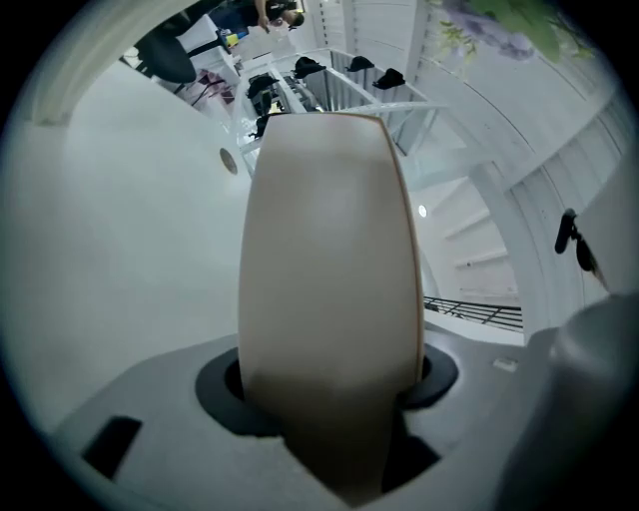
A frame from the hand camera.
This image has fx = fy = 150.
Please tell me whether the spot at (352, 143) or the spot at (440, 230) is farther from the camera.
spot at (440, 230)
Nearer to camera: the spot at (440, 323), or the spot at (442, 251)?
spot at (440, 323)
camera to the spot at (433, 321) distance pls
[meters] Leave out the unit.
3.00
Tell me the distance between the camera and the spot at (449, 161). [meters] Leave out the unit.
0.98
